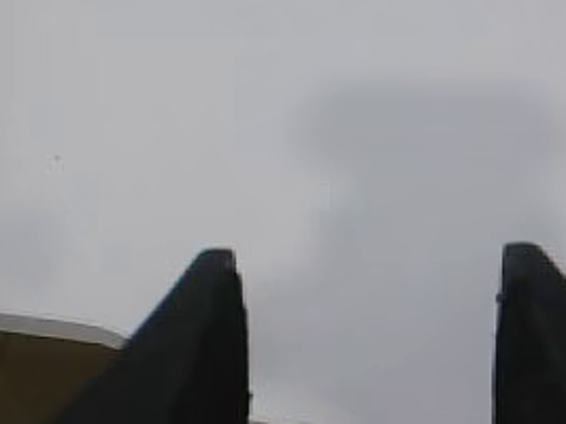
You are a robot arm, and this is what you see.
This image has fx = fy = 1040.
please estimate depth for the spot at 471,116
Approx. 41.8 cm
At what distance from the camera does the spot at 507,182 appear?
Approx. 40.3 cm
The spot at 9,246 and the spot at 188,382: which one is nearer to the camera?
The spot at 188,382
depth from camera for the spot at 277,41
Approx. 43.8 cm
Calculate the distance from the spot at 277,41 to the spot at 9,246.
Approx. 13.4 cm
